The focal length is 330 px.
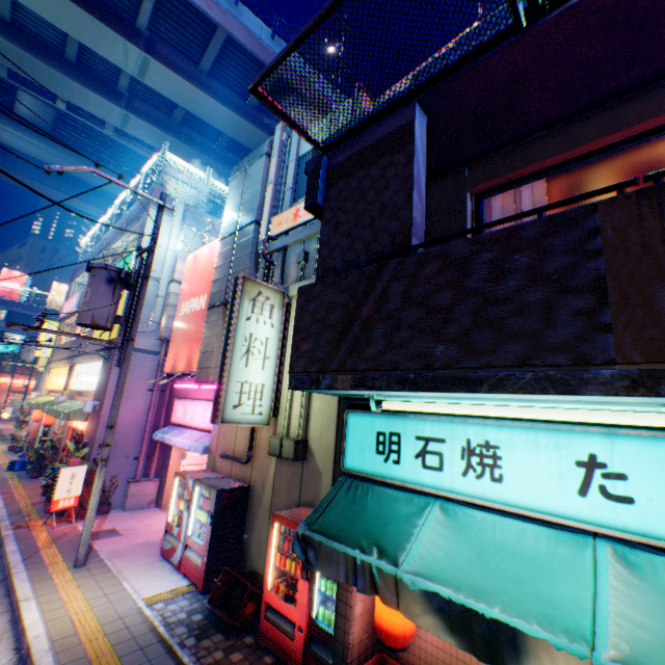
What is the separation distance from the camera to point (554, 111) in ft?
11.7

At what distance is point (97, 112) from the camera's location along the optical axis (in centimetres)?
2336

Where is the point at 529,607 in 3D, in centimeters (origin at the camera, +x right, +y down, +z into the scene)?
(136, 190, 230)

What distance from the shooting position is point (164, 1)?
58.9 feet

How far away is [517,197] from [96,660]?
900 centimetres

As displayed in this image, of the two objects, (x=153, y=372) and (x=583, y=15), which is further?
(x=153, y=372)

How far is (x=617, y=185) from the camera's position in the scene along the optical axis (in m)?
2.10

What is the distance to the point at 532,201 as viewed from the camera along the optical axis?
13.3ft

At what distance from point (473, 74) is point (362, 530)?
4.72 metres

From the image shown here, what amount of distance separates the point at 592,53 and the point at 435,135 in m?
1.49

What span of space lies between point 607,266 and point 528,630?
91.8 inches

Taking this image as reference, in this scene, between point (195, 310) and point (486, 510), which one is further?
point (195, 310)

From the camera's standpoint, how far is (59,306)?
52.7m

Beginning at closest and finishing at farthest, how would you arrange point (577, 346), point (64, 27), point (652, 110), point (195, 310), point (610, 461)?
1. point (577, 346)
2. point (610, 461)
3. point (652, 110)
4. point (195, 310)
5. point (64, 27)

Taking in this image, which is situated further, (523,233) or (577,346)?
(523,233)

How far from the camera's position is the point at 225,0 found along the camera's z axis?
1905cm

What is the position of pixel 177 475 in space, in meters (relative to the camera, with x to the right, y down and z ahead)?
(-4.22, 3.88, 9.02)

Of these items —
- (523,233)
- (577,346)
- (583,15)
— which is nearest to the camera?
(577,346)

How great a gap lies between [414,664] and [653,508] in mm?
3284

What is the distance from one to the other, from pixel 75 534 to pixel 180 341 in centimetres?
648

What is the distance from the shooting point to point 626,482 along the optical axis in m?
2.46

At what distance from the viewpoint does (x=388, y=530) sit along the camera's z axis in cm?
334

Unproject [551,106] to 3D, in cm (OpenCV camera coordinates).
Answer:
(231, -239, 351)
